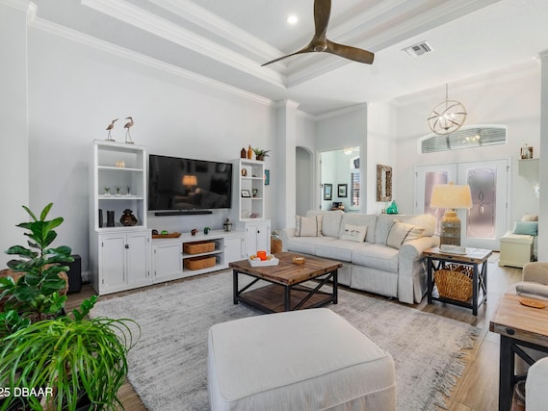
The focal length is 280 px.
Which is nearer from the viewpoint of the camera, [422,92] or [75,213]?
[75,213]

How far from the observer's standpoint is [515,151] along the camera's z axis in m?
5.39

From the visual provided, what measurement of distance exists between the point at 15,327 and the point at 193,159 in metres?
3.77

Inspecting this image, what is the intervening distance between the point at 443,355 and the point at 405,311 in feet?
2.62

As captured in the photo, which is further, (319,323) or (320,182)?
(320,182)

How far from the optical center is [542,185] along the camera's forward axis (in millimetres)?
3529

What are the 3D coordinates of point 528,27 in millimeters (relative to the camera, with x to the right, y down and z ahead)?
(3012, -2109, 3168)

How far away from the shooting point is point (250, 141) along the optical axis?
224 inches

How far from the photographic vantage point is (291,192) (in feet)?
19.9

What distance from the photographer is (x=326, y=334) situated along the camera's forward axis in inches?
59.2

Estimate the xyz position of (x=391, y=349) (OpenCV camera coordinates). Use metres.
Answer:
(0.93, 1.13, 2.14)

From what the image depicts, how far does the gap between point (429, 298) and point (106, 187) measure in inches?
172

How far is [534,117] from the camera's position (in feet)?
16.7

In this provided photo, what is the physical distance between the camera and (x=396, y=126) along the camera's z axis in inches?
274

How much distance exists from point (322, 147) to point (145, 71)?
4141 mm

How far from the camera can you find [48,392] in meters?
0.89

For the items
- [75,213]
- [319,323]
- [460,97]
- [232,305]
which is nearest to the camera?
[319,323]

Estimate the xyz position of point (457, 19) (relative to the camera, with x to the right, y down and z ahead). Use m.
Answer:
(2.11, -2.13, 3.09)

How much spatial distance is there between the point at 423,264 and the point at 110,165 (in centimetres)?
429

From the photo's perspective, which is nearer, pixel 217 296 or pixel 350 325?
pixel 350 325

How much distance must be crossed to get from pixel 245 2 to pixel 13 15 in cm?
248

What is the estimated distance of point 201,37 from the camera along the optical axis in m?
3.96

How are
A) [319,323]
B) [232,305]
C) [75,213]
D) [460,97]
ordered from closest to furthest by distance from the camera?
[319,323], [232,305], [75,213], [460,97]
